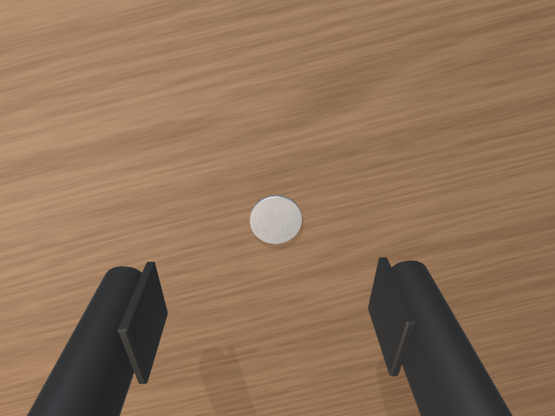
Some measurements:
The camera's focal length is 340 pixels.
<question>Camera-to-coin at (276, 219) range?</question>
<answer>12.8 centimetres</answer>
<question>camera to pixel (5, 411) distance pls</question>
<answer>16.0 centimetres</answer>
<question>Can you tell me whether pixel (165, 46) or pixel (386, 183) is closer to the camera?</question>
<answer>pixel (165, 46)</answer>
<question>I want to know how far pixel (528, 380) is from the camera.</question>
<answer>17.6 centimetres</answer>
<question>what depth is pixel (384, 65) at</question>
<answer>11.1 centimetres</answer>
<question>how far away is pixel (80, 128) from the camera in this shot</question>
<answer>11.3 centimetres</answer>
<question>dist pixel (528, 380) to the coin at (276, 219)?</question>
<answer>16.3 centimetres</answer>
